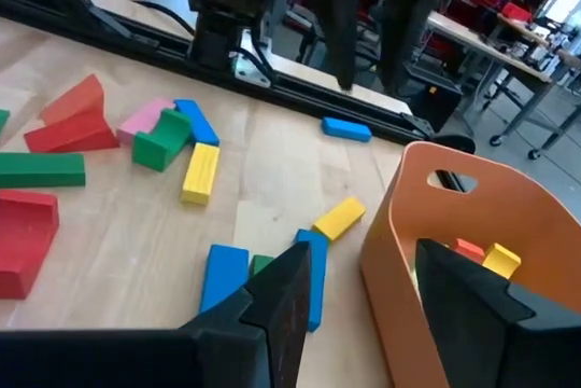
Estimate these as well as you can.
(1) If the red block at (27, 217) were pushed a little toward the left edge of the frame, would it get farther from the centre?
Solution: Yes
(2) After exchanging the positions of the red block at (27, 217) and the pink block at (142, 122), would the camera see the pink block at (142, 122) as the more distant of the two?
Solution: No
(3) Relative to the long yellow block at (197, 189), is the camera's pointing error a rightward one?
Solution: Yes
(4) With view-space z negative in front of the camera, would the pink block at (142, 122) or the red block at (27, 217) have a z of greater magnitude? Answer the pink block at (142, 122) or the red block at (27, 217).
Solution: The pink block
